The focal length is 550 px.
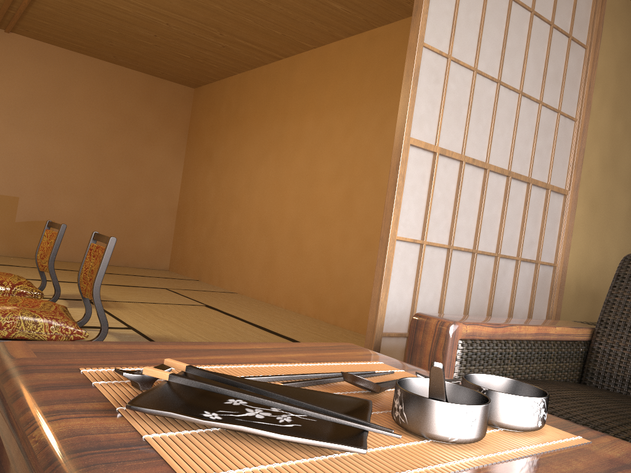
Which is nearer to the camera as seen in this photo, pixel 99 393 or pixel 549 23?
pixel 99 393

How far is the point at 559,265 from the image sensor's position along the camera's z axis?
2.20 metres

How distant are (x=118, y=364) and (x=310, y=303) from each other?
4312 mm

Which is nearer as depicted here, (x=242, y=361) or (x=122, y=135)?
(x=242, y=361)

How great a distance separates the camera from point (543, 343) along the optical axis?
4.62 feet

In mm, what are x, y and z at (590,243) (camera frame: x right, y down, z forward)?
(1231, -17, 2445)

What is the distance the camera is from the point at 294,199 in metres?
5.23

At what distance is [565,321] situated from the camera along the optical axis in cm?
165

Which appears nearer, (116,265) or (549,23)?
(549,23)

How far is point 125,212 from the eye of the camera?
7.02 m

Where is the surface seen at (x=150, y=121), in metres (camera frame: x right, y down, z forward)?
(-2.14, -1.65, 7.11)

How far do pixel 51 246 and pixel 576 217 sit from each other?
3.19 metres

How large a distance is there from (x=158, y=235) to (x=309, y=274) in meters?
3.18

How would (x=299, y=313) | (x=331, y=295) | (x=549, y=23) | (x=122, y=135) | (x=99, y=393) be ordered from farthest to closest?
(x=122, y=135), (x=299, y=313), (x=331, y=295), (x=549, y=23), (x=99, y=393)

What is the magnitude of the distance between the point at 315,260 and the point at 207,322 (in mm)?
1357

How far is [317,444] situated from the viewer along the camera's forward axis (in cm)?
38

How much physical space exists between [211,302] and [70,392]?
450 centimetres

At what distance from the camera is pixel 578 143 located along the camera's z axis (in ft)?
7.22

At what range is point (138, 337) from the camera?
9.86ft

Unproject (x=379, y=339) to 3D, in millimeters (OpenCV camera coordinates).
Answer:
(192, 275, 1631)

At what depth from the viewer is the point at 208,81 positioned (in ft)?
22.8

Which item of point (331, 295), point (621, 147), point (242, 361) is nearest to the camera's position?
point (242, 361)

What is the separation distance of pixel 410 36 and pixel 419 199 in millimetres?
1668
